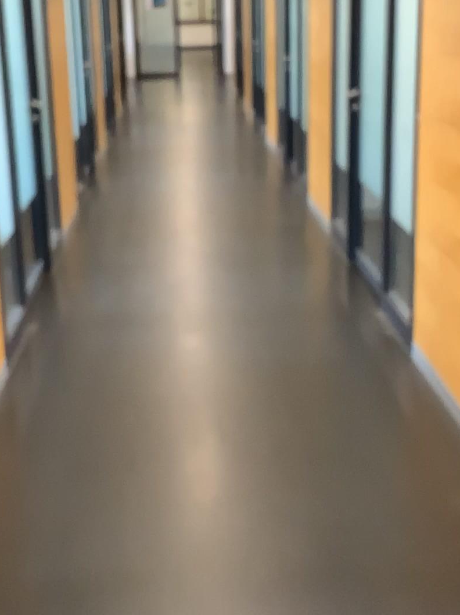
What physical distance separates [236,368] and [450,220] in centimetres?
115

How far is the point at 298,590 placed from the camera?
265 centimetres

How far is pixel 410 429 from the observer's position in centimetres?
356

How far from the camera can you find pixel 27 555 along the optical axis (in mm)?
2821

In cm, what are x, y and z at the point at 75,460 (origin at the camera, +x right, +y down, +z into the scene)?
(-54, 53, 337)

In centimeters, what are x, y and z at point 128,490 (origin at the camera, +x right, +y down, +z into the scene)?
(-34, 60, 316)

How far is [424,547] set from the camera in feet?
9.31

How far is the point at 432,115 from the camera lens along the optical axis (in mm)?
3721

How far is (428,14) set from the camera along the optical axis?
145 inches

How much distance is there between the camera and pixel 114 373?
4108 millimetres

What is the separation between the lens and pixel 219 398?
3828 millimetres

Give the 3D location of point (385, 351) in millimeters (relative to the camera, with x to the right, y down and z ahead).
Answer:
(697, 193, 4305)

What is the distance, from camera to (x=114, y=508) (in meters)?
3.06
